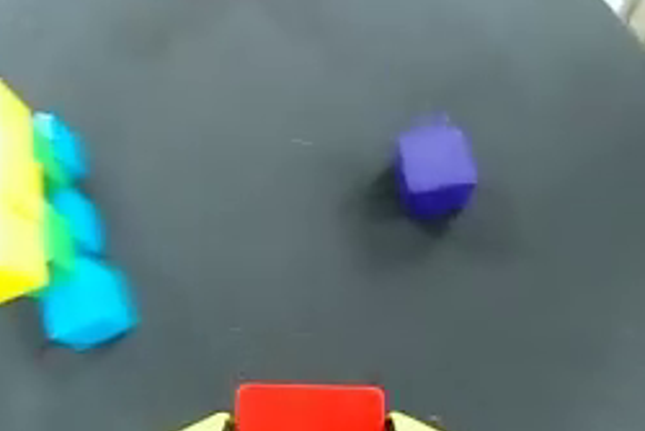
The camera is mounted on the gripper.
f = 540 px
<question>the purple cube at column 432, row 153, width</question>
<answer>about 3.4 centimeters</answer>
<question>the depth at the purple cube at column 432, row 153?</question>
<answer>about 23.2 centimeters</answer>
